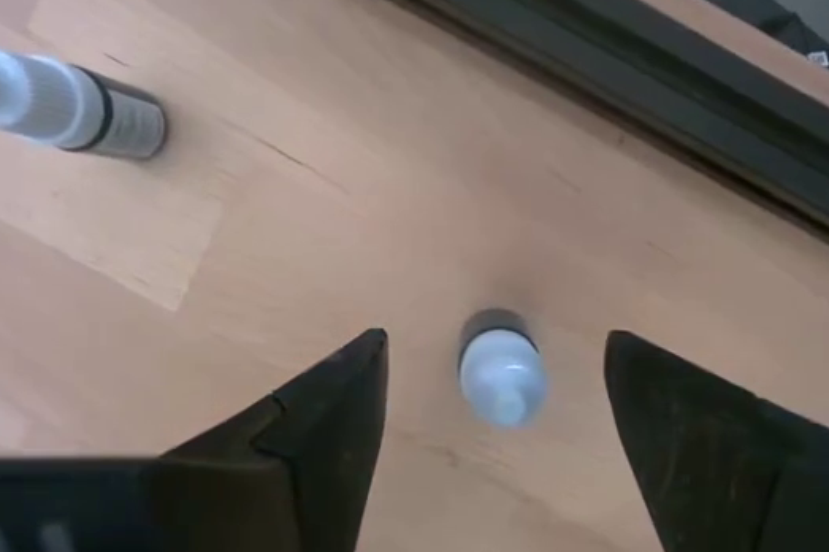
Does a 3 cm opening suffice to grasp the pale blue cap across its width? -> Yep.
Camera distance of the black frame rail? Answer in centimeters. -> 11.7 cm.
